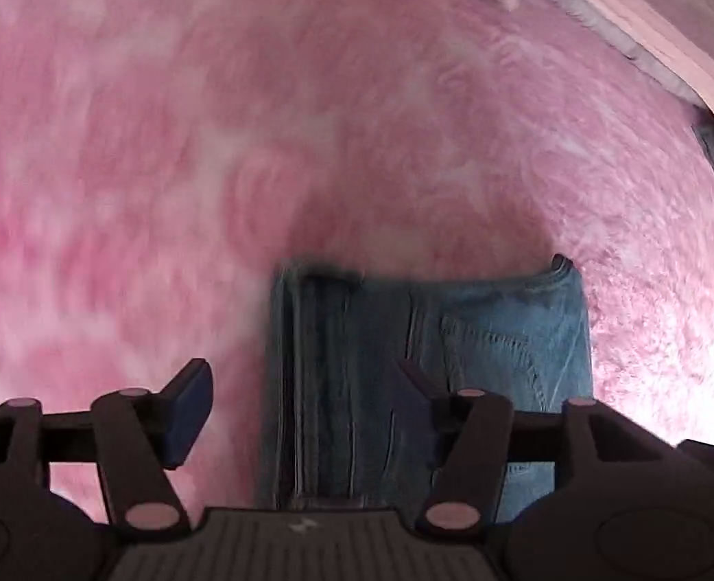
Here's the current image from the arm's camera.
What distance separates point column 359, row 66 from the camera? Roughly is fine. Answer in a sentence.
The camera is separated from point column 359, row 66 by 19 inches.

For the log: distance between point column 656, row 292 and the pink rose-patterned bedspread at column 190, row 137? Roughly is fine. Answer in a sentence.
A string stretched from point column 656, row 292 to the pink rose-patterned bedspread at column 190, row 137 would measure 24 inches.

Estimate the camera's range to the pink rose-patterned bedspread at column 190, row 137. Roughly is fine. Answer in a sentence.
In this image, the depth of the pink rose-patterned bedspread at column 190, row 137 is roughly 14 inches.

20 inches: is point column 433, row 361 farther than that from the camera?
nope

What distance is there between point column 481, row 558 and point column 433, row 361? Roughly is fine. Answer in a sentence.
The 3D distance between point column 481, row 558 and point column 433, row 361 comes to 11 inches.

